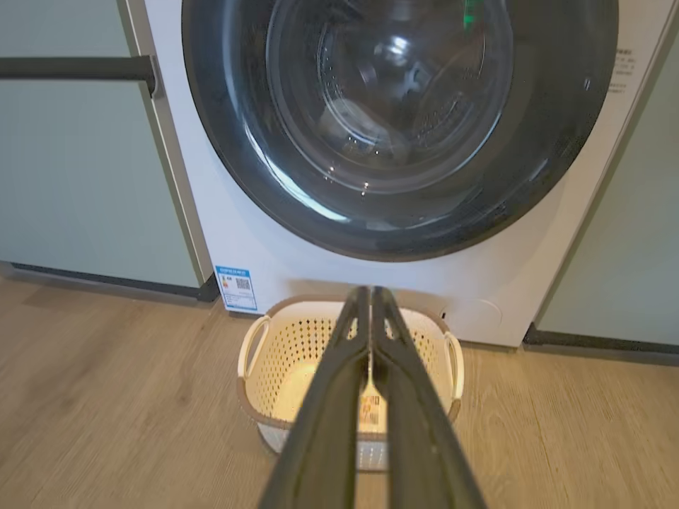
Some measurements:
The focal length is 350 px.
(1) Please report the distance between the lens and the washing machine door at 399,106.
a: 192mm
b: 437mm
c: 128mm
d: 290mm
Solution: b
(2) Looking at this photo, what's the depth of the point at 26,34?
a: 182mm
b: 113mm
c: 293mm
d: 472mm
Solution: d
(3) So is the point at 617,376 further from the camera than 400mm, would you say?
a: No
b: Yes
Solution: b
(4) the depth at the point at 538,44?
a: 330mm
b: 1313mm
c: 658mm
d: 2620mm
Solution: a
